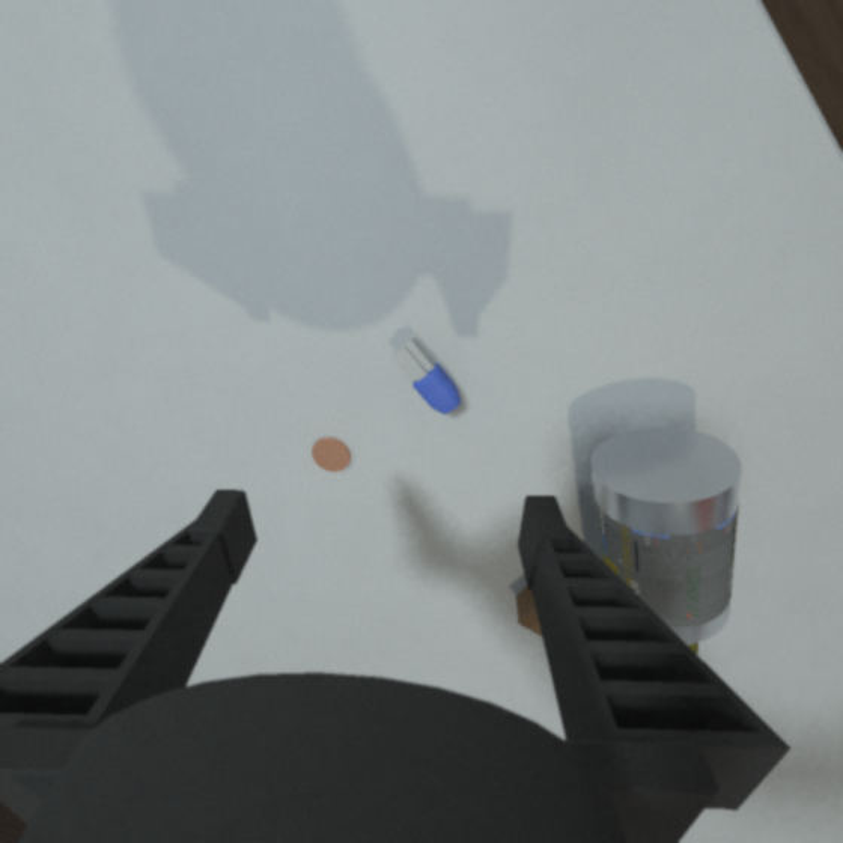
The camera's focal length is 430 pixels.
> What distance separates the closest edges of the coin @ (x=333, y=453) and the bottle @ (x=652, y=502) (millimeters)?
112
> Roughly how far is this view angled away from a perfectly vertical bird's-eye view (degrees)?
29
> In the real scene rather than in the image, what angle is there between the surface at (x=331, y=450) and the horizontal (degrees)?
0
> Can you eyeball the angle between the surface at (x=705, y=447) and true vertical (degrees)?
0
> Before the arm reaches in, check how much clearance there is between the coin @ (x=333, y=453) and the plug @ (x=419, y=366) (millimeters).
50
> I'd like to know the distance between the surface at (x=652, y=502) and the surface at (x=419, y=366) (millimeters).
101
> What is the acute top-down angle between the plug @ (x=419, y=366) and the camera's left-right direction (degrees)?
51
